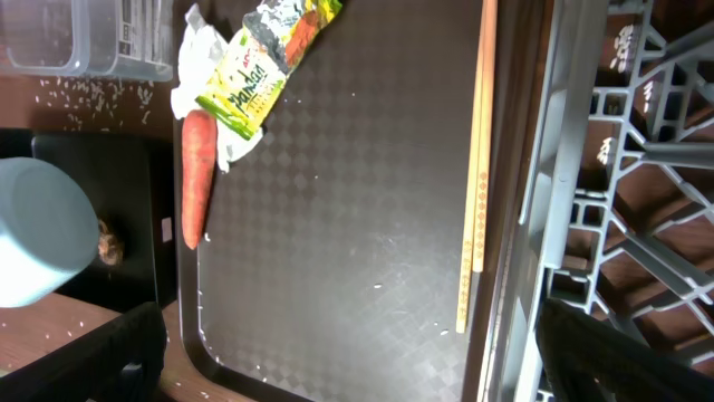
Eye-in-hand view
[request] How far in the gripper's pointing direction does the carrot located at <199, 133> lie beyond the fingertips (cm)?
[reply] 23.7 centimetres
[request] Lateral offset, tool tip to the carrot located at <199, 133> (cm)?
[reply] Left by 13.6 centimetres
